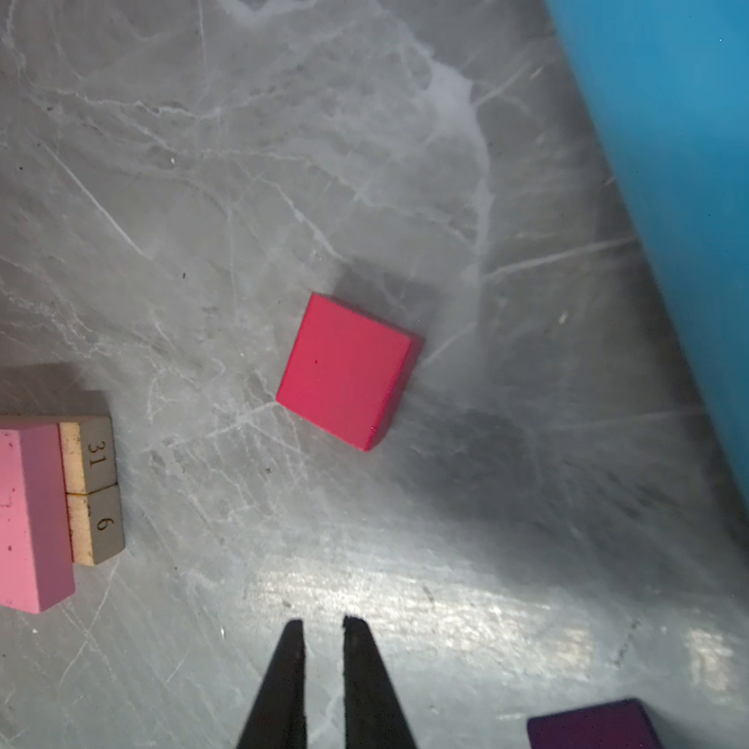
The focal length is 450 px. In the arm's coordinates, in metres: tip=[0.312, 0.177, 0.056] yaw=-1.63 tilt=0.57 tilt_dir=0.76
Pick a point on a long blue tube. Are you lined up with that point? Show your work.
Long blue tube: pixel (732, 92)
Where the gripper would land: (380, 556)
Gap right in the picture ≈ 0.065 m
Gap up in the picture ≈ 0.094 m
Picture right, in the arm's axes = (cos(yaw), sin(yaw)) = (cos(-1.63), sin(-1.63)) = (-0.059, -0.998)
Picture up, in the arm's axes = (-sin(yaw), cos(yaw)) = (0.998, -0.059)
Move = gap right × picture right + gap up × picture up = 0.065 × (-0.059, -0.998) + 0.094 × (0.998, -0.059) = (0.090, -0.070) m
Target = tip + move = (0.312, 0.177) + (0.090, -0.070) = (0.402, 0.107) m
Distance to move = √(0.090² + (-0.070)²) = 0.114 m
Lined up (within 0.02 m)? 0.114 ≥ 0.02, so no
